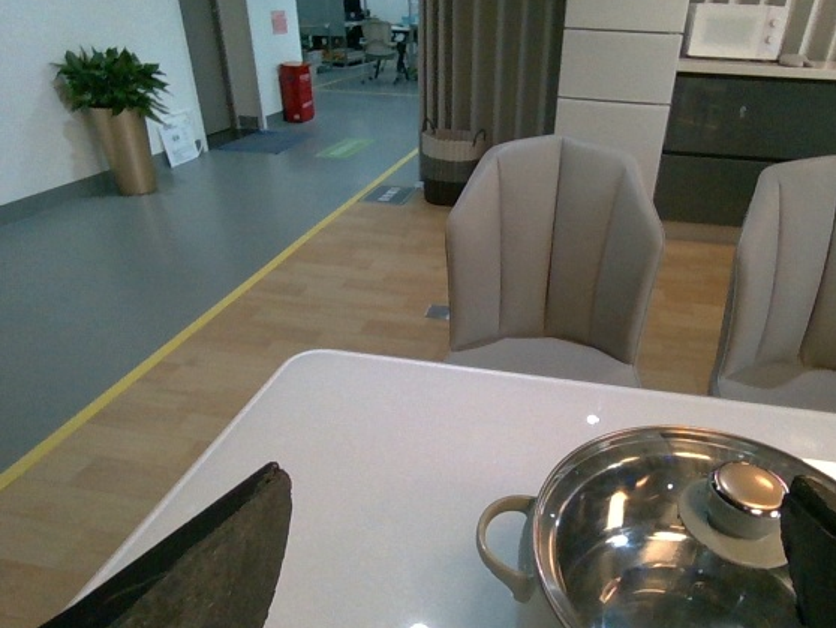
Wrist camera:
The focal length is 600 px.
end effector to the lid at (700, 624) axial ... 0.204 m.
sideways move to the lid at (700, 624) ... Right 0.154 m.
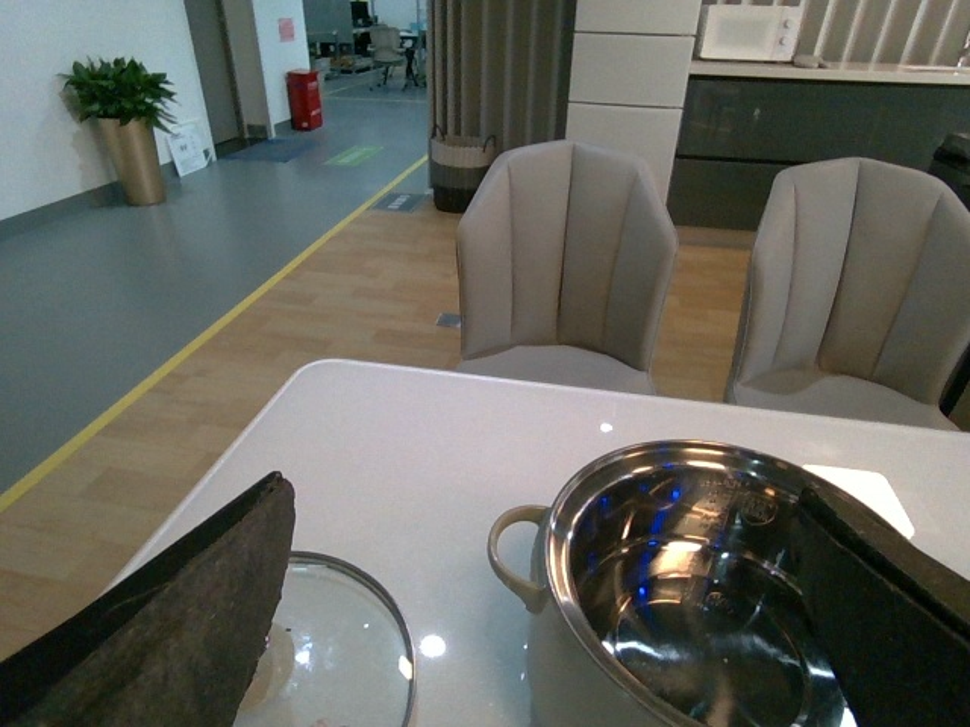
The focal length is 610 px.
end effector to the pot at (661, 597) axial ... 0.234 m.
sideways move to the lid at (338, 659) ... Left 0.119 m.
